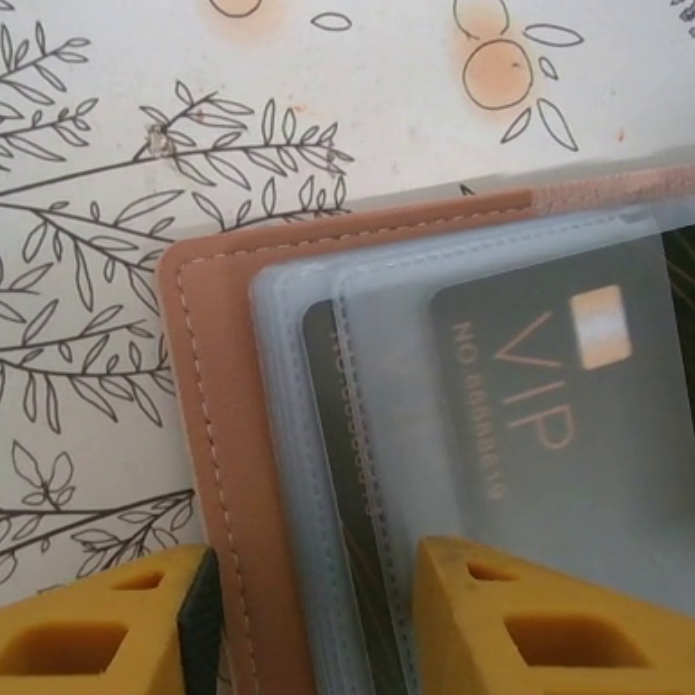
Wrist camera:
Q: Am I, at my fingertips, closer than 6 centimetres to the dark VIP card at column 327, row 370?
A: Yes.
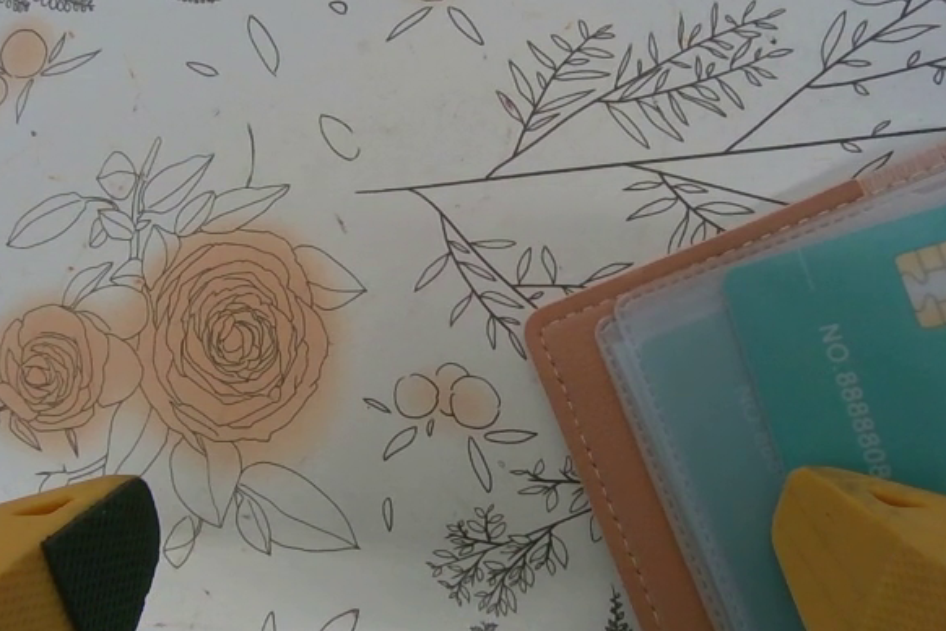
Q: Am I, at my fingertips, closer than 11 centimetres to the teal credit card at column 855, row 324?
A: Yes.
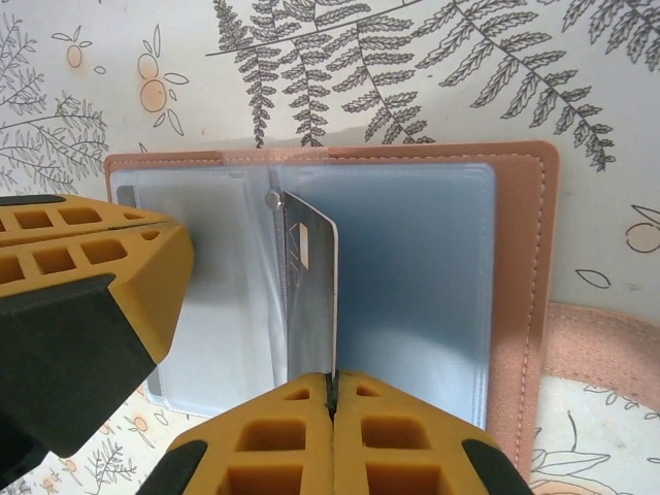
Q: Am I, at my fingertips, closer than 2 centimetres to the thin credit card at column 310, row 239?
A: No.
